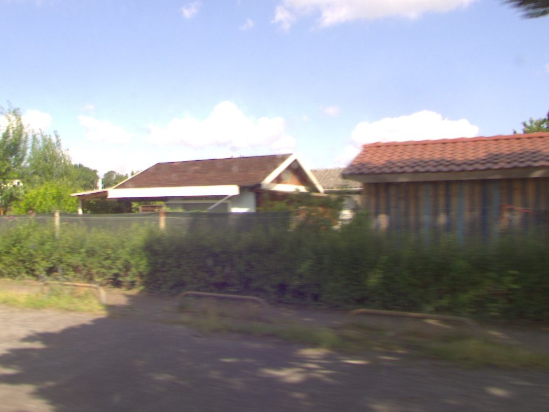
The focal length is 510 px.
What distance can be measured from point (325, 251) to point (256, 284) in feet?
4.34

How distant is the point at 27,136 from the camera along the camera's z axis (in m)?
17.7

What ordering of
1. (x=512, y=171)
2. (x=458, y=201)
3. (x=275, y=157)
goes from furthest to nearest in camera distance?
1. (x=275, y=157)
2. (x=458, y=201)
3. (x=512, y=171)

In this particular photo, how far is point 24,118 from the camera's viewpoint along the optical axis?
18279 mm

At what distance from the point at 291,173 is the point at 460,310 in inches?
284

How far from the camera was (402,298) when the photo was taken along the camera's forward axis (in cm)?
858

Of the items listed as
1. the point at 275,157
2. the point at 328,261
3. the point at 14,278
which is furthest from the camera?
the point at 275,157

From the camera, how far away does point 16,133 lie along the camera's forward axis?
58.2 feet

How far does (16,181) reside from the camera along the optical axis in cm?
1815

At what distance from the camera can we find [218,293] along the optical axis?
31.3 ft

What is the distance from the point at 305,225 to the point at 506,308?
351 centimetres

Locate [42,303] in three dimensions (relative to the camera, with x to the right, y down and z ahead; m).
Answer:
(-3.84, 1.57, 8.05)

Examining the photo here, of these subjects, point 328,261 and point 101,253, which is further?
point 101,253

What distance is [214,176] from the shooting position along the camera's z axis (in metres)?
13.3

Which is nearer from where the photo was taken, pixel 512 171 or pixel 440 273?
pixel 440 273

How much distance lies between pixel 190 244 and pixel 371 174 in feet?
12.8

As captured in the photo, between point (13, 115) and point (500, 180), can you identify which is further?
point (13, 115)

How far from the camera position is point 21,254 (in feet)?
38.1

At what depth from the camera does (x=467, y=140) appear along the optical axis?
1238 centimetres

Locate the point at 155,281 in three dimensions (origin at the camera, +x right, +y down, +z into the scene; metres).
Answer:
(-2.39, 1.47, 10.11)

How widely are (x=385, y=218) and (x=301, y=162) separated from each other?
391 cm

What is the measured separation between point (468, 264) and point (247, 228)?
13.0 ft

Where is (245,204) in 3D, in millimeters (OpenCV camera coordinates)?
(-722, -38, 12522)
